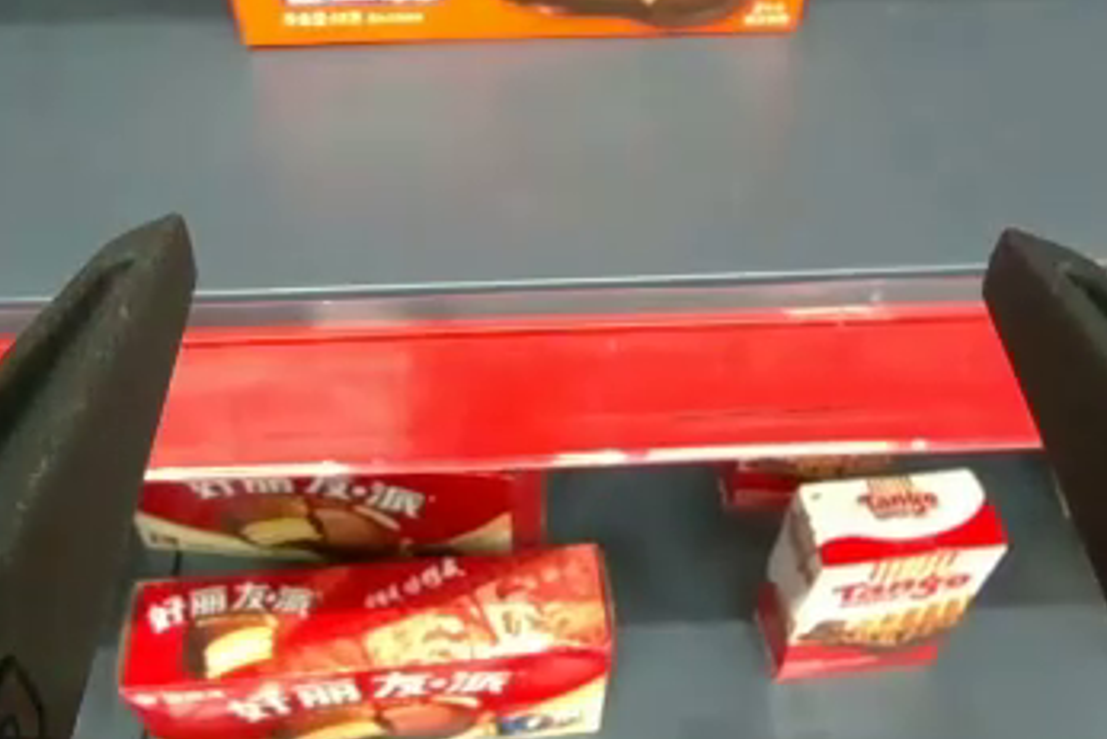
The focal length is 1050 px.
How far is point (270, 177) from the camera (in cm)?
29.0
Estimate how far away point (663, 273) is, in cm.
26.7
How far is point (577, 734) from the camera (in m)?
0.591
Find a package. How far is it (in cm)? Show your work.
Position in the image: (446, 651)
Endpoints: (122, 681), (612, 633)
Span in pixels = sqrt((612 - 122)^2 + (681 - 633)^2) = 492 px
Real span ≈ 24.2 cm
Depth = focal length * real span / span in pixels = 1050 * 24.2 / 492 = 51.6 cm
